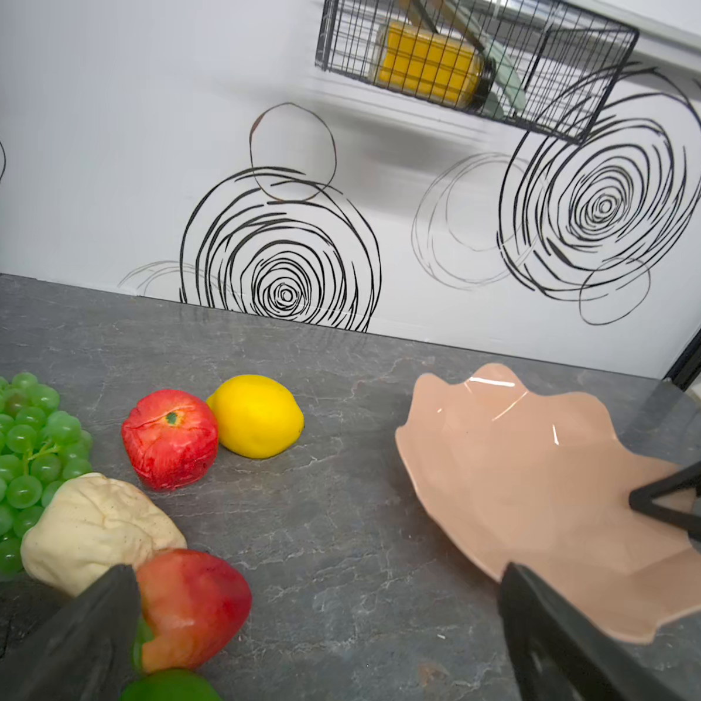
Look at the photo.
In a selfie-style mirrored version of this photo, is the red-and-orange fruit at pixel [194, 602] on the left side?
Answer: no
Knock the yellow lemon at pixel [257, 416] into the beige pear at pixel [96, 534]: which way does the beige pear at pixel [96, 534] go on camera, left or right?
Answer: left
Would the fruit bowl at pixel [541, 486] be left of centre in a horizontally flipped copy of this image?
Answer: yes
